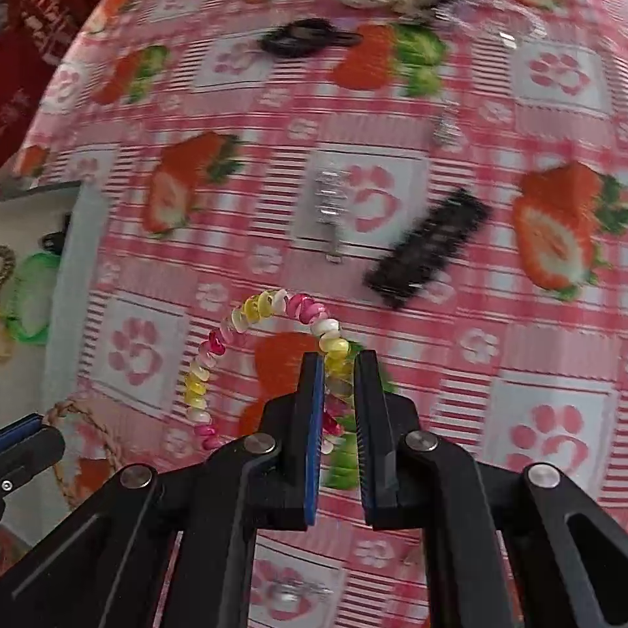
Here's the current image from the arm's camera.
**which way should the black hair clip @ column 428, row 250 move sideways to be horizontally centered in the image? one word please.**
Left

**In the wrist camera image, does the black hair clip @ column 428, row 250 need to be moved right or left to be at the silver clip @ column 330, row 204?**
Left

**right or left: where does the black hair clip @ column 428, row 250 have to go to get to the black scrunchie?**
Left

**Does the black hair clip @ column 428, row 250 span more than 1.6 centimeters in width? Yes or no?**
Yes

